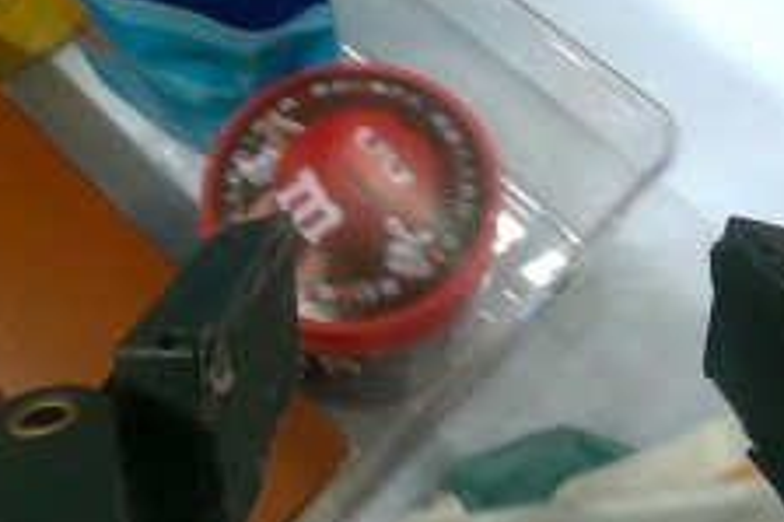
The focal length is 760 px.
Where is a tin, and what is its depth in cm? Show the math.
Location: (365, 208)
Opposite edges: (263, 92), (461, 310)
Apparent size = sqrt((461 - 263)^2 + (310 - 92)^2) = 294 px
Actual size ≈ 6.7 cm
Distance from the camera = focal length * actual size / apparent size = 760 * 6.7 / 294 = 17.3 cm
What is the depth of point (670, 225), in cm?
24.8
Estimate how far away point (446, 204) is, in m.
0.16
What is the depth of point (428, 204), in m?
0.16
